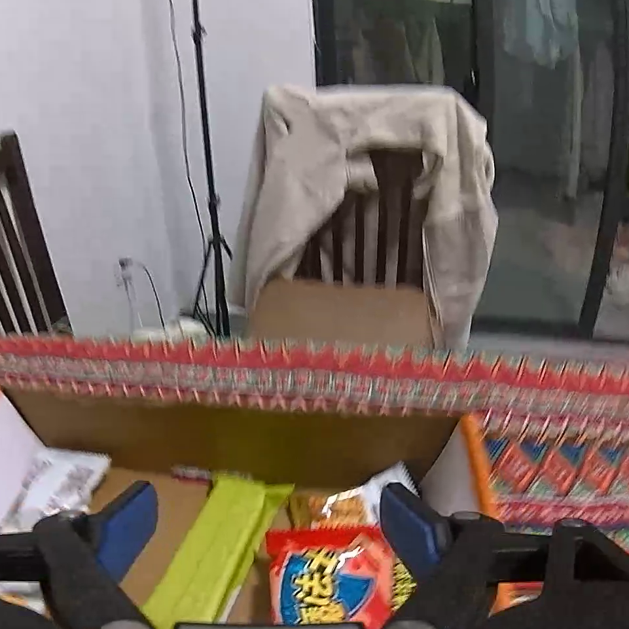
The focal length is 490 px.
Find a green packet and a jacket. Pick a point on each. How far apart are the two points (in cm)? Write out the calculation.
Green packet: pixel (214, 549), depth ≈ 26.5 cm
Jacket: pixel (362, 169), depth ≈ 96.8 cm
Offset across the image ≈ 58.9 cm
Depth offset = 96.8 - 26.5 = 70.3 cm
Distance = sqrt(offset across the image^2 + depth offset^2) = sqrt(58.9^2 + 70.3^2) = 91.7 cm
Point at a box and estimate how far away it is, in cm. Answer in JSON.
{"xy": [204, 434], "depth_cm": 31.5}
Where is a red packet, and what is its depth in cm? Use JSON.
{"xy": [325, 578], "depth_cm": 23.0}
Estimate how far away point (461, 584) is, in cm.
6.9
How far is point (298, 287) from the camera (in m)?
1.090
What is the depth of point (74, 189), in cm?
119.6
